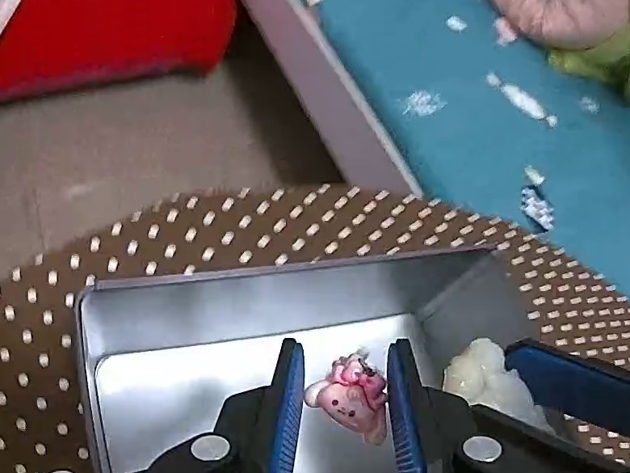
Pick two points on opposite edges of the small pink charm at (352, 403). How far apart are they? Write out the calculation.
Physical size ≈ 1.9 cm
Endpoints: (339, 425), (375, 368)
Apparent size = √((375 − 339)² + (425 − 368)²) = 67 px
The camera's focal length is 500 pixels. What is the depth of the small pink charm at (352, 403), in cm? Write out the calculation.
Distance = focal length × physical size ÷ apparent size = 500 × 1.9 ÷ 67 = 14.2 cm
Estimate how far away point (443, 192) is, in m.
0.701
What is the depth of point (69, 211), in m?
0.907
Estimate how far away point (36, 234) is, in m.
0.852
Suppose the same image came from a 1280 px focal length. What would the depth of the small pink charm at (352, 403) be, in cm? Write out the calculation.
Distance = focal length × physical size ÷ apparent size = 1280 × 1.9 ÷ 67 = 36.3 cm
